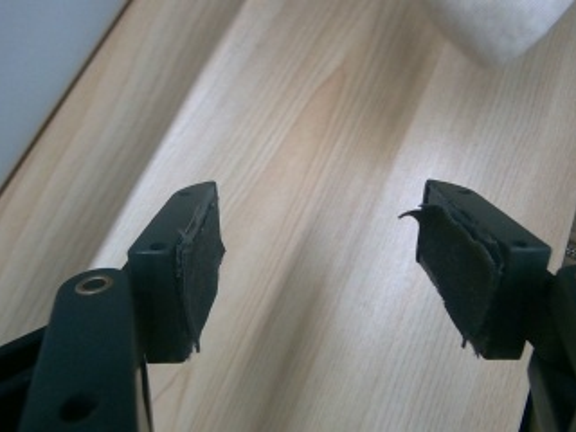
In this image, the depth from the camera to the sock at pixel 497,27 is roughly 11.3 cm.
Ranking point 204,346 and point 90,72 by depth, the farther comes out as point 90,72.
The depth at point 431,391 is 14.8 cm.
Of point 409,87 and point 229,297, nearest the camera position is point 229,297.
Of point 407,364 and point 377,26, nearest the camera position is point 407,364.
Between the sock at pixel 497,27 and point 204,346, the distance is 14.3 cm.
